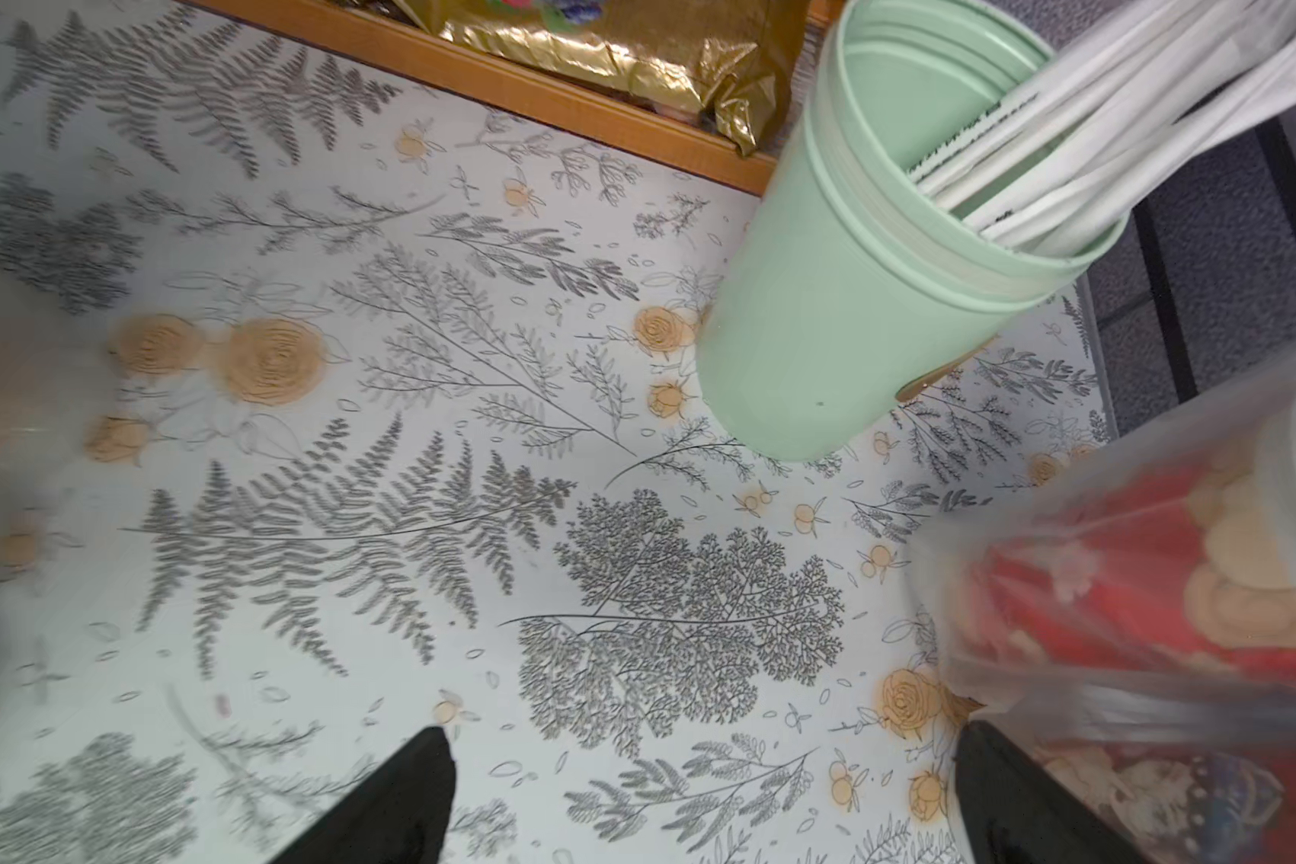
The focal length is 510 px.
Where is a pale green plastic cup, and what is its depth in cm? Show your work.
Pixel: (862, 290)
Edges: (801, 120), (969, 352)
Span in the image = √((969 - 801)² + (352 - 120)²) = 286 px
Physical span ≈ 9.3 cm
Distance = focal length · physical span / span in the image = 510 · 9.3 / 286 = 16.6 cm
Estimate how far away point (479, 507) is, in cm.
22.6
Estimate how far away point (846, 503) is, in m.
0.28
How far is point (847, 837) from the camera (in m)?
0.23
